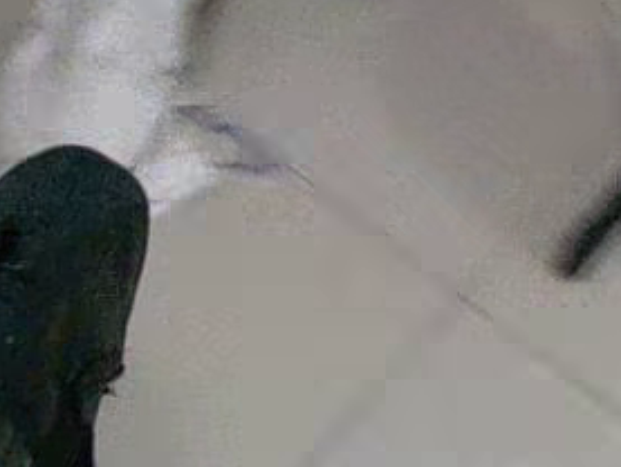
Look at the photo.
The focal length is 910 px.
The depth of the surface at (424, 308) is 95 centimetres.
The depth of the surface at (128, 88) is 103 centimetres.
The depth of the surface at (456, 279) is 96 centimetres.
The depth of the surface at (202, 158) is 105 centimetres.
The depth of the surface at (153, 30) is 105 centimetres.
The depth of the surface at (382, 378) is 91 centimetres.
